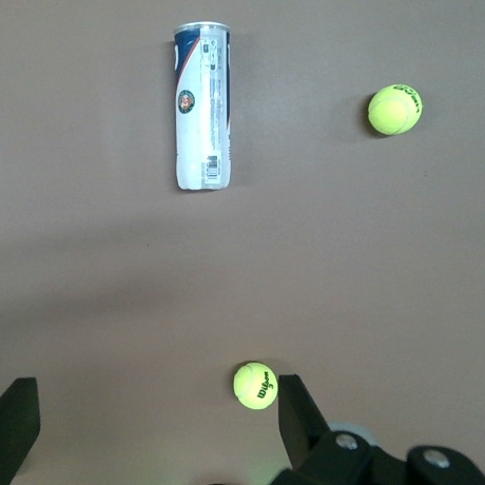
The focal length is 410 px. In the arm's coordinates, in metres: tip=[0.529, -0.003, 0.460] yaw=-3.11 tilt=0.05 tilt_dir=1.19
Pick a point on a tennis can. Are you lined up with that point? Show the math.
Tennis can: pixel (202, 105)
Where the gripper would land: (182, 222)
Gap right in the image ≈ 0.030 m
Gap up in the image ≈ 0.161 m
Image right, in the arm's axes = (cos(yaw), sin(yaw)) = (cos(-3.11), sin(-3.11)) = (-1.000, -0.032)
Image up, in the arm's axes = (-sin(yaw), cos(yaw)) = (0.032, -1.000)
Move = gap right · image right + gap up · image up = 0.030 · (-1.000, -0.032) + 0.161 · (0.032, -1.000) = (-0.025, -0.162) m
Target = tip + move = (0.529, -0.003) + (-0.025, -0.162) = (0.504, -0.165) m
Length of the move = √((-0.025)² + (-0.162)²) = 0.164 m
Lined up (within 0.02 m)? 0.164 ≥ 0.02, so no
